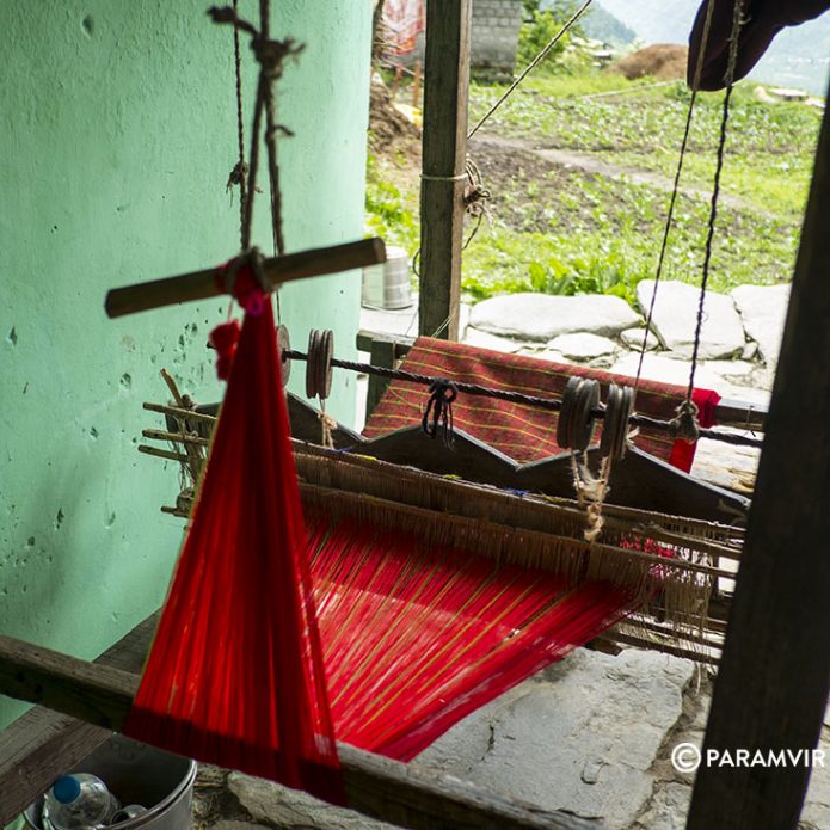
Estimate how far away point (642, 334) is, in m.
5.656
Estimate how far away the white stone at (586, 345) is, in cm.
550.0
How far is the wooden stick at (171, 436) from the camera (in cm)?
179.6
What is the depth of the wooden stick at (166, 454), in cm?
185.1
